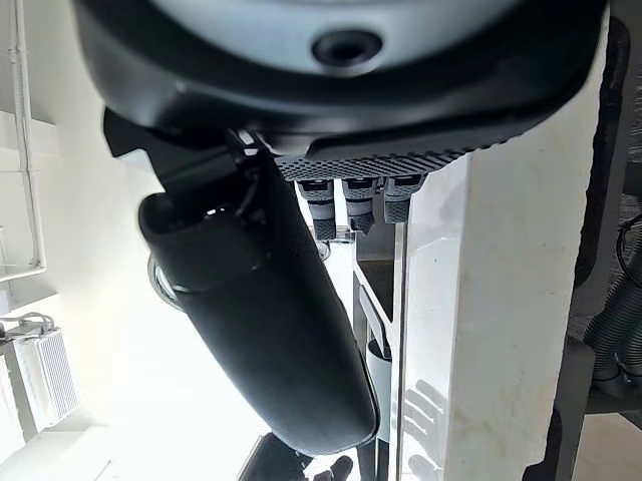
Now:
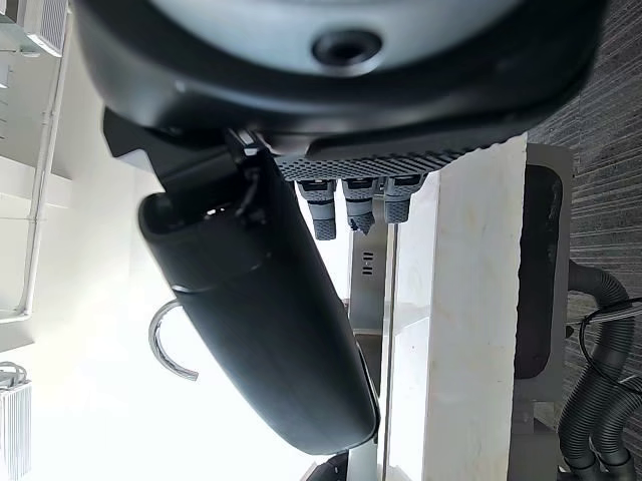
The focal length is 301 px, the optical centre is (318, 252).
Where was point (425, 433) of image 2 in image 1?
[453, 361]
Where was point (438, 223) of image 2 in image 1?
hidden
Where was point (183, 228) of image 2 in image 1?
on the gripper
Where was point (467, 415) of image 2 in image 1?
[510, 338]
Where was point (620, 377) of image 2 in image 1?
out of view
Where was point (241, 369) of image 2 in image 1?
on the gripper
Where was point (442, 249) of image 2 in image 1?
hidden
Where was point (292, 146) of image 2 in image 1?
on the gripper
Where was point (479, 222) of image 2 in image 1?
hidden
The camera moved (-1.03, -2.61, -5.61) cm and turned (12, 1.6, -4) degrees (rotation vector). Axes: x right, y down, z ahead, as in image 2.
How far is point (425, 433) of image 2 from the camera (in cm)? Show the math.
Same point in image 1: (453, 361)
Lens distortion: small
Without the rotation = (453, 361) rotated by (-12, -1.6, 4) degrees = (446, 448)
Shift in x = 446 - 425 = 21 px
Pixels from centre = 446 - 318 = 128 px
Depth = (focal length * move right - pixels from centre * move ahead) / shift = (301 * (-1.03) - 128 * (-5.61)) / 21 = (-310.03 - (-718.08)) / 21 = 408.05 / 21 = 19.4 cm
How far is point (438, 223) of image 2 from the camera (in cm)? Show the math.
Same point in image 1: hidden, so can't triangulate
Depth by eye ~ 19.0 cm
